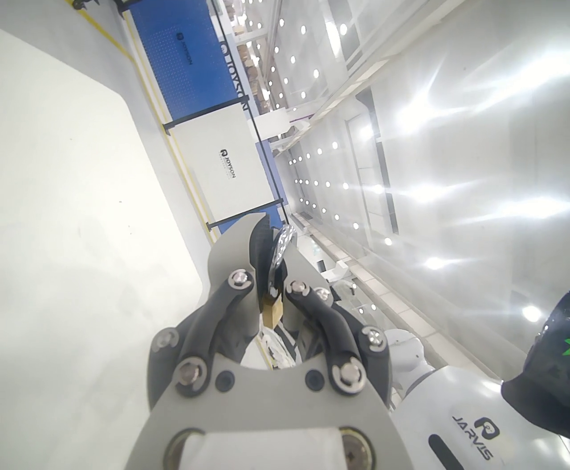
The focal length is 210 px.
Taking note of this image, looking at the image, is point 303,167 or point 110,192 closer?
point 110,192

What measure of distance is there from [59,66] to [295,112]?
8488 millimetres

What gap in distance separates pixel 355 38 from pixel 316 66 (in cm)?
190.5

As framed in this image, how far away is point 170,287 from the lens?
503 millimetres

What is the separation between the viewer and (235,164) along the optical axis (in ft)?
9.760

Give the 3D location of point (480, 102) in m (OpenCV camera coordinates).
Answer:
(3.558, -2.308, 3.399)

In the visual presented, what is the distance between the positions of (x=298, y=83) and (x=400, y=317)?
29.839 feet

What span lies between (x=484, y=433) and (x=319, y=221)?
420.01 inches

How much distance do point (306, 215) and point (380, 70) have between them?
22.317ft

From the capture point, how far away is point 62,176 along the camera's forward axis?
0.949 ft

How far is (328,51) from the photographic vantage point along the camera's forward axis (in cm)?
584.2

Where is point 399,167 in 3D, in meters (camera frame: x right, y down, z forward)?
(3.270, -1.797, 5.599)

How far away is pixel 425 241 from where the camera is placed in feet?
18.268

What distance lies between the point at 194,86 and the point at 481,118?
475.9 cm

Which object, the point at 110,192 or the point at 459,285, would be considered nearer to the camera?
the point at 110,192

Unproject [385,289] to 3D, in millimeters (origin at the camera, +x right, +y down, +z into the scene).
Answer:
(3810, 1925, 7358)

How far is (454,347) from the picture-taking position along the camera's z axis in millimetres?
5251

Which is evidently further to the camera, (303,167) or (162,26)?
(303,167)

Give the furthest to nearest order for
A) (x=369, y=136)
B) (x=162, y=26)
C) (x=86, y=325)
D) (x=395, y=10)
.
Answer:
(x=369, y=136), (x=395, y=10), (x=162, y=26), (x=86, y=325)

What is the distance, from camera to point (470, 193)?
4.125m

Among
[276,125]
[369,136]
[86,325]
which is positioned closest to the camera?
[86,325]

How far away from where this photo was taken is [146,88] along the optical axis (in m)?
2.588

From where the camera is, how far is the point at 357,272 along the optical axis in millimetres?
8351
